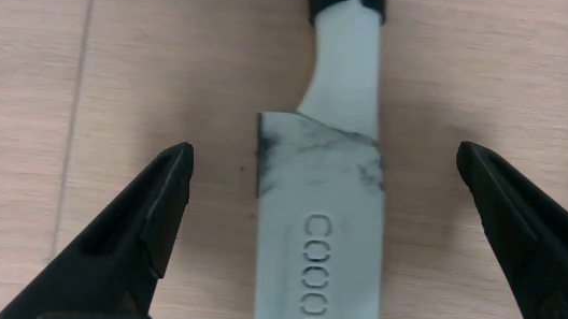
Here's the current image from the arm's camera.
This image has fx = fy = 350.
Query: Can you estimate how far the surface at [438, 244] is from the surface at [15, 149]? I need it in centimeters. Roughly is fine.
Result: Around 18 centimeters, point to point.
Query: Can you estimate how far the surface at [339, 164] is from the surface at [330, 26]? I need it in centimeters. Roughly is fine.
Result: Around 5 centimeters, point to point.
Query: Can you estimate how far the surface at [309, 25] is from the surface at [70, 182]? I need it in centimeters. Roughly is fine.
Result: Around 12 centimeters, point to point.
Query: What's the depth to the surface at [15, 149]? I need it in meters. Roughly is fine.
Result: About 0.16 meters from the camera.
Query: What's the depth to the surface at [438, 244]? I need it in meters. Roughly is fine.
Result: The depth is 0.14 meters.
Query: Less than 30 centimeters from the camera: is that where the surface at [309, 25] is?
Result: yes
